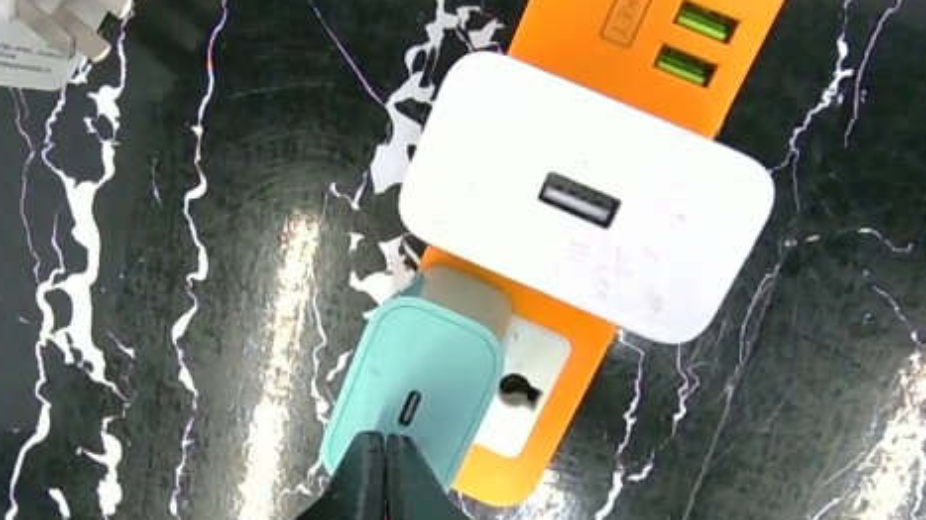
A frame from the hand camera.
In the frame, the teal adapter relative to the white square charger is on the left.
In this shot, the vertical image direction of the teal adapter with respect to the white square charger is down.
